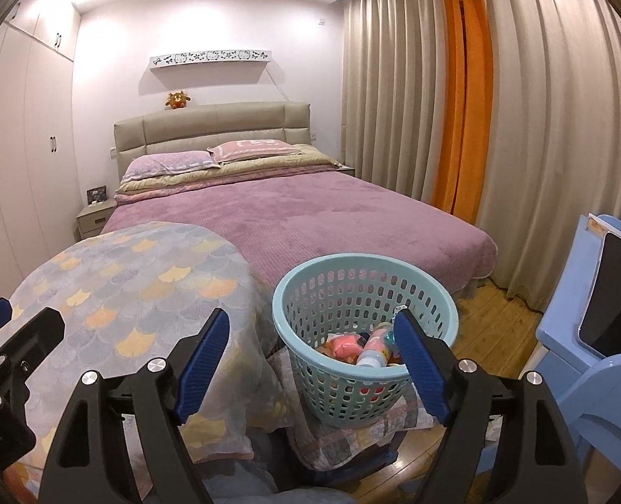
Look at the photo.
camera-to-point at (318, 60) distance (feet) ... 7.5
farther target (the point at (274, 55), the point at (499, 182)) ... point at (274, 55)
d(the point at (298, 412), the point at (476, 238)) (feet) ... 3.4
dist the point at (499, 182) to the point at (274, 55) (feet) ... 7.8
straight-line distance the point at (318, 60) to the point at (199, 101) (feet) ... 4.5
